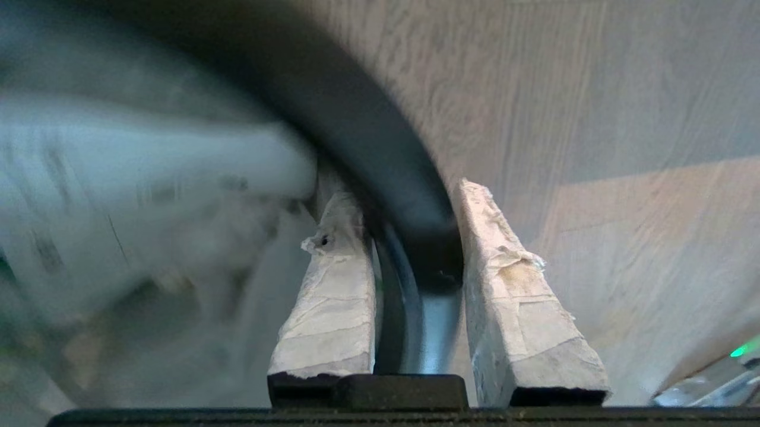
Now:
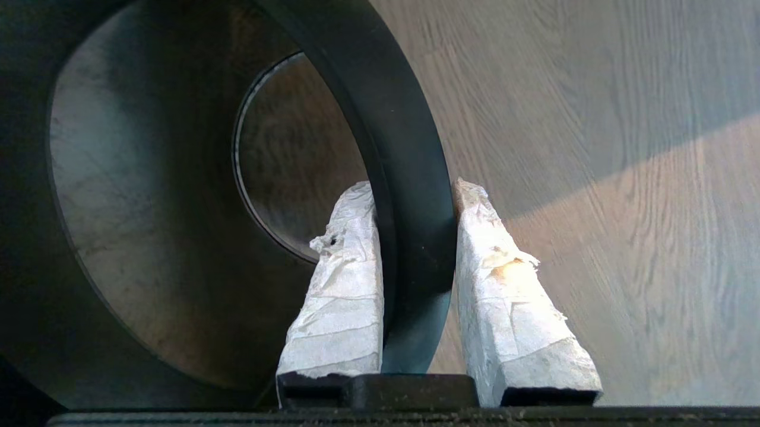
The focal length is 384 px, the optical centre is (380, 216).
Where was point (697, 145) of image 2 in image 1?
[718, 166]
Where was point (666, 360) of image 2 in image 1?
[609, 325]
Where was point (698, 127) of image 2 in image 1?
[727, 152]
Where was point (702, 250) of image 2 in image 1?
[675, 249]
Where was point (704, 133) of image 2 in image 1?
[727, 158]
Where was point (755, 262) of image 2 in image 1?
[699, 267]
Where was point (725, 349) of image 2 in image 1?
[647, 325]
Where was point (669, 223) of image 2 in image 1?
[667, 222]
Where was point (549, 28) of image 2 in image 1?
[684, 20]
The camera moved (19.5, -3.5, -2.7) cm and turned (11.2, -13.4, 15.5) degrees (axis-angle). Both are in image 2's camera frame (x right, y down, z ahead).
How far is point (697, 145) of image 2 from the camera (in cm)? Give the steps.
Same point in image 1: (718, 166)
Lens distortion: too large to triangulate
Estimated depth ≈ 47.9 cm
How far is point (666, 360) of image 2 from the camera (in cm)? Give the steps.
Same point in image 1: (609, 325)
Lens distortion: small
With the camera's turn undone = (609, 325) rotated by (-11.2, 13.4, -15.5) degrees = (818, 344)
Parallax in x = 818 - 666 = 152 px
Pixels from centre = 818 - 380 = 438 px
Depth = (focal length · move right - pixels from centre · move ahead) / parallax = (384 · 19.5 - 438 · (-2.7)) / 152 = (7488 - (-1182.6)) / 152 = 8670.6 / 152 = 57.0 cm
